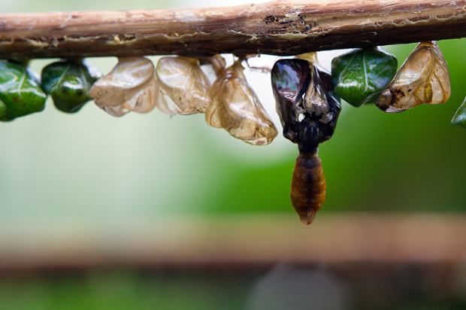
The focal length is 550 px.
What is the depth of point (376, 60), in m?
0.170
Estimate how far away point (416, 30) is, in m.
0.160
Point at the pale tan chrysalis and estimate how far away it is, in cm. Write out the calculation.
Pixel: (239, 108)
Endpoints: (219, 76), (262, 144)
Size in the image = √((262 - 219)² + (144 - 76)²) = 80 px
Physical size ≈ 2.7 cm
Depth = focal length · physical size / size in the image = 550 · 2.7 / 80 = 18.6 cm
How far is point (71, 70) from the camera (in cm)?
19.2
